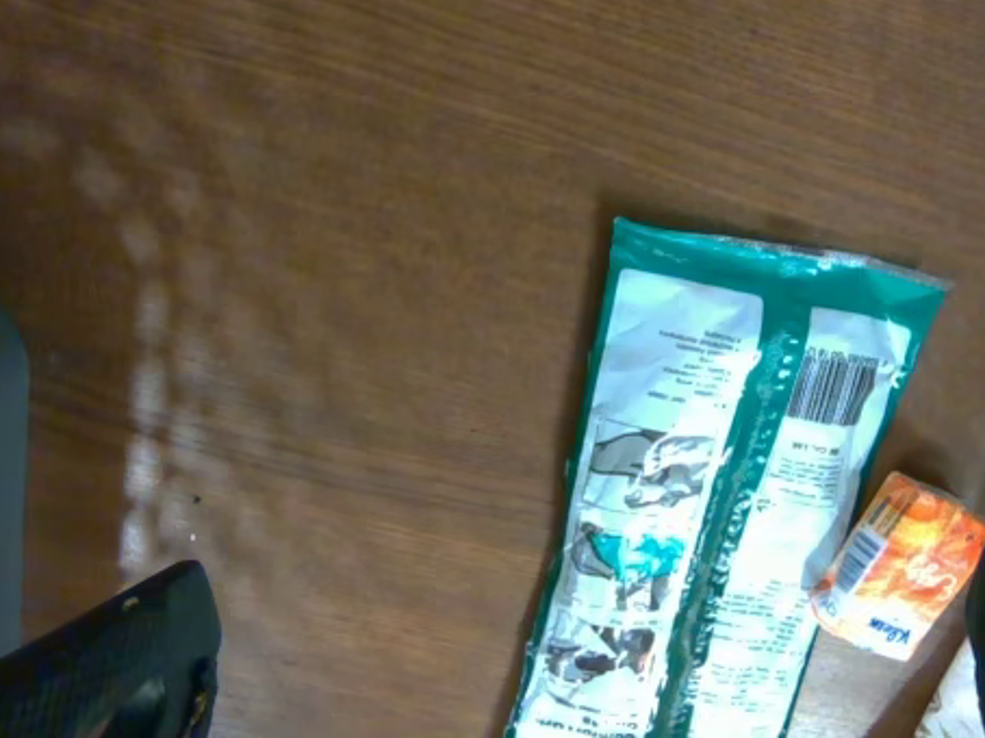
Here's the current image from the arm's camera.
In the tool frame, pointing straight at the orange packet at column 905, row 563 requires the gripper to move down.
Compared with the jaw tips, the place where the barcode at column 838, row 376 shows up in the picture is higher.
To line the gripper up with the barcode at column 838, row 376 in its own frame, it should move 10.7 centimeters to the right and 6.5 centimeters down.
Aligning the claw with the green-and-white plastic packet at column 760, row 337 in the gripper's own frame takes 7.3 centimeters to the right and 4.7 centimeters down.
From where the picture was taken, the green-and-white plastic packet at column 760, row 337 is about 28.2 centimeters away.
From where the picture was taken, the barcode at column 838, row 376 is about 29.0 centimeters away.
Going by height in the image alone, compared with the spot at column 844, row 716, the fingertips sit higher.
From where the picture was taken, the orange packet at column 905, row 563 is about 29.7 centimeters away.
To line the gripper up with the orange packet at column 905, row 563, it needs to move 13.9 centimeters to the right.
